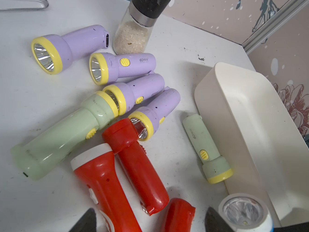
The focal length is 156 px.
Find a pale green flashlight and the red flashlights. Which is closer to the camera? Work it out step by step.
Pale green flashlight: at (205, 146), depth ≈ 27.9 cm
Red flashlights: at (137, 167), depth ≈ 20.2 cm
Comparison: 20.2 < 27.9
Answer: red flashlights
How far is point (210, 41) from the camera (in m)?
0.547
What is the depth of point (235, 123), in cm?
27.1
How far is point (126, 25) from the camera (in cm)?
26.9
